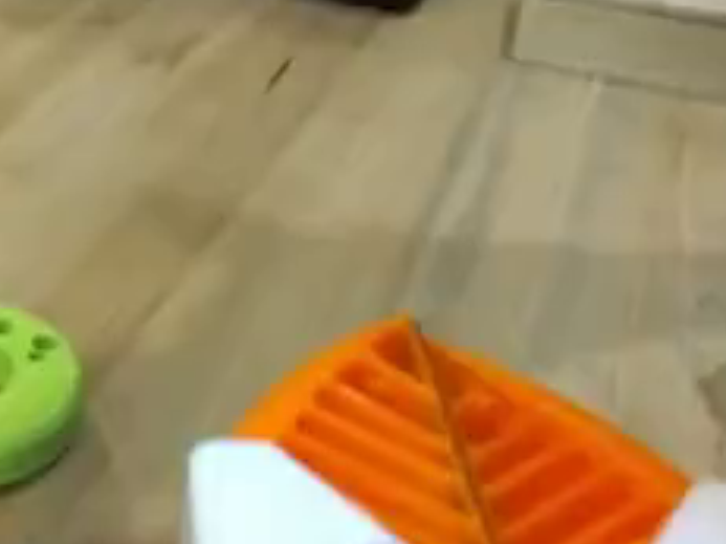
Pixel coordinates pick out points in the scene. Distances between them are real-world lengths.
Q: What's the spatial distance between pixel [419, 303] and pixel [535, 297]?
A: 5.6cm.
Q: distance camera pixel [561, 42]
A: 76.3cm.
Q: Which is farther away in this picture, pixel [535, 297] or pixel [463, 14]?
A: Pixel [463, 14].
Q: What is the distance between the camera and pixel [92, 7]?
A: 74.1cm.
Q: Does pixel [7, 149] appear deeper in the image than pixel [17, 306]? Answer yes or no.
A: Yes.
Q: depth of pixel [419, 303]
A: 51.4cm.
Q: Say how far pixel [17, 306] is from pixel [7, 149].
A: 13.7cm.
